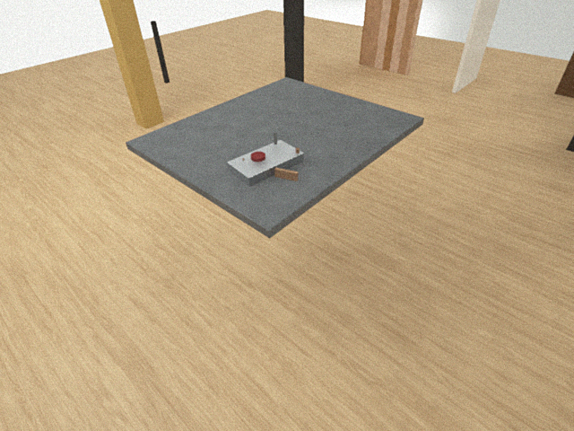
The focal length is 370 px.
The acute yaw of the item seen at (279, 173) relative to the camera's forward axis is 67°.
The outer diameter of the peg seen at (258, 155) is 5 cm.
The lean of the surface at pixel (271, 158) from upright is 90°.
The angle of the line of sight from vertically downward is 50°.
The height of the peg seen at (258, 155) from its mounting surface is 1 cm.
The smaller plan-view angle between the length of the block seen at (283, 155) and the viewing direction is 51°.
